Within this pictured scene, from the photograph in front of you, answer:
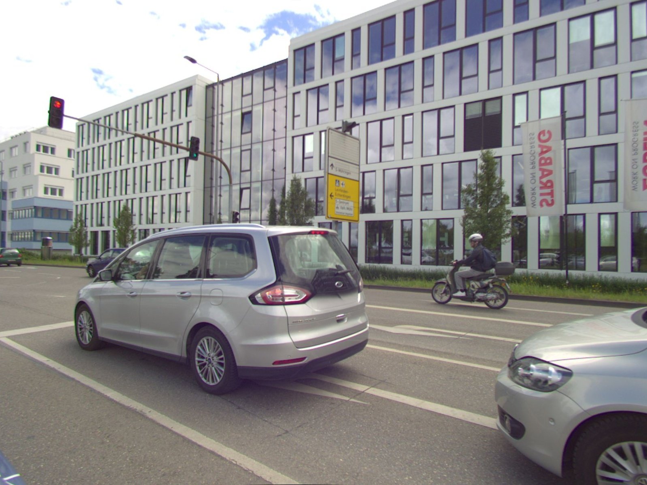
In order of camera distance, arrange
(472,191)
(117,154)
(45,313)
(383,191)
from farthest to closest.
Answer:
1. (117,154)
2. (383,191)
3. (472,191)
4. (45,313)

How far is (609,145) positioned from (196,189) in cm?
3286

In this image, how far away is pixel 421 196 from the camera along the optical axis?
27.2 m

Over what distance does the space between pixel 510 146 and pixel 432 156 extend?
4.53 m

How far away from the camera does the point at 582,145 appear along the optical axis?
884 inches

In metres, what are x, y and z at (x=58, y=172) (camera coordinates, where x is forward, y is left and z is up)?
(66.20, 45.25, 11.62)

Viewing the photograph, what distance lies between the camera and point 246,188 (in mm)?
37290

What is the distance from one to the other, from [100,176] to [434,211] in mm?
42254

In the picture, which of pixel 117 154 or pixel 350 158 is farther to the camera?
pixel 117 154

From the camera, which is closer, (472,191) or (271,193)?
(472,191)

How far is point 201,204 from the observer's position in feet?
132

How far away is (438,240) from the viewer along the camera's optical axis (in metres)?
26.5

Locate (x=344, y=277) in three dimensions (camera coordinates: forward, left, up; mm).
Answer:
(4207, -212, -358)

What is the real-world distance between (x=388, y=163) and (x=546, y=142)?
469 inches

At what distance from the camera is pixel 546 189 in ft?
57.6

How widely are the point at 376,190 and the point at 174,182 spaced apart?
22971mm

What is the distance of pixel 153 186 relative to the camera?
1697 inches

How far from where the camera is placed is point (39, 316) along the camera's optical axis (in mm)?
8277

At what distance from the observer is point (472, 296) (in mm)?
9572

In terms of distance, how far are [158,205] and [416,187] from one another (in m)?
28.3

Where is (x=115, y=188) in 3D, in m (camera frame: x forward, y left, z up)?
(47.64, 25.39, 6.45)

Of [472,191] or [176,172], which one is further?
[176,172]

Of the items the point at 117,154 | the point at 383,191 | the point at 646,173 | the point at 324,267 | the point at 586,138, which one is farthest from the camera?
the point at 117,154
